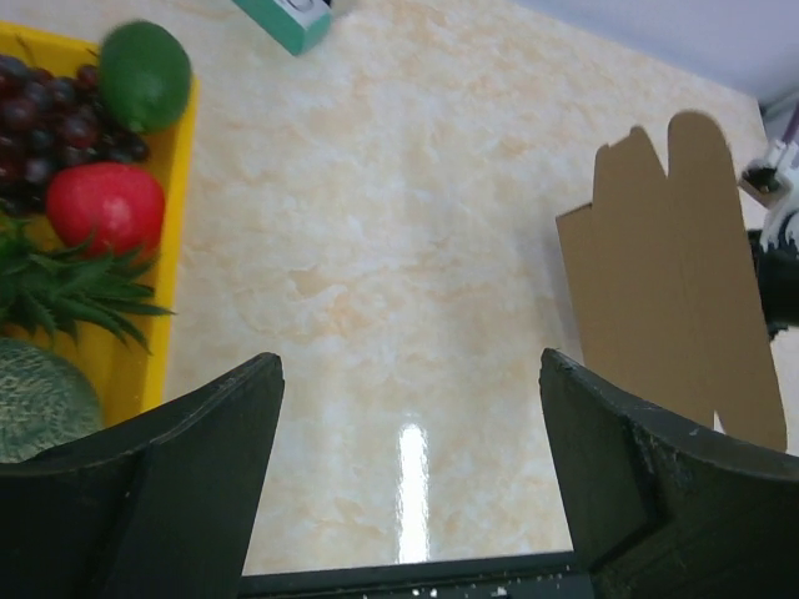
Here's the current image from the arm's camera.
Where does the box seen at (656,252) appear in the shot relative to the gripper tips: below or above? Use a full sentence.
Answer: The box seen at (656,252) appears above the gripper tips in the shot.
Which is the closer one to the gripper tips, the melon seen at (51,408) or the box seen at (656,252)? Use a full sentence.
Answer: Out of the melon seen at (51,408) and the box seen at (656,252), the TCP is closer to the melon.
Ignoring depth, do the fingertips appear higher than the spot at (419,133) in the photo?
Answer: No.
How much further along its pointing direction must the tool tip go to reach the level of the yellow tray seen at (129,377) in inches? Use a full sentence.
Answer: Ignoring sideways offset, the yellow tray is ahead of the fingertips along the approach axis by 3.9 inches.
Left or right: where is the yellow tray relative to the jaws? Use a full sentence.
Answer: Compared with the jaws, the yellow tray is off to the left.
